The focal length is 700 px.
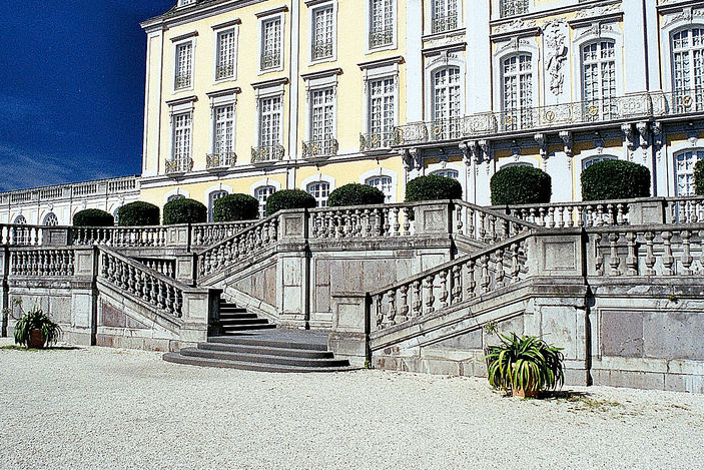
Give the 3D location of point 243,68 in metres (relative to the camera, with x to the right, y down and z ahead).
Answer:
(-5.10, -7.83, 32.61)

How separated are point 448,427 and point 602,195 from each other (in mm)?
13145

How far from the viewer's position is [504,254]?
1176 centimetres

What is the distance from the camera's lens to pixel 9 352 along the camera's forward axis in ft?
48.9

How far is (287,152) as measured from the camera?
30717 mm

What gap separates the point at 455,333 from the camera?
38.4ft

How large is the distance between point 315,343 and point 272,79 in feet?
67.9

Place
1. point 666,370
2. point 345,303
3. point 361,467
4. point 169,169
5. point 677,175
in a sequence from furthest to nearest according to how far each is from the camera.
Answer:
point 169,169 → point 677,175 → point 345,303 → point 666,370 → point 361,467

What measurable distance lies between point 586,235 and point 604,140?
13868 millimetres

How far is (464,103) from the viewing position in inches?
1043

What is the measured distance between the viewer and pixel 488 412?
28.9ft

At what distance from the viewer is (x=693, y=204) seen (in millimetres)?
16575

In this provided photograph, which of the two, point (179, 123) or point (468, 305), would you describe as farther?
point (179, 123)

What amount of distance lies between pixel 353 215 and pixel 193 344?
477 cm

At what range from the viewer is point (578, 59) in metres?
24.5

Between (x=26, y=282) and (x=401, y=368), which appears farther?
(x=26, y=282)

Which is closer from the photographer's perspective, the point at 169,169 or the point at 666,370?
the point at 666,370

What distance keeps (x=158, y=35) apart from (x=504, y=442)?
33.0m

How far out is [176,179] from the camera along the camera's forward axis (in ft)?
111

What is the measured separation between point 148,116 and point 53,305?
19.9 meters

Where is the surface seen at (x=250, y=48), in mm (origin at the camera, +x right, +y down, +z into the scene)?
(-4753, -8748, 32505)

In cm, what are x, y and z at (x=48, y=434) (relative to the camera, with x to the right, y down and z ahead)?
(-328, 215, 751)

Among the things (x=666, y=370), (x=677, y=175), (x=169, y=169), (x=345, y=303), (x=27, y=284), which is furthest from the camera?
(x=169, y=169)
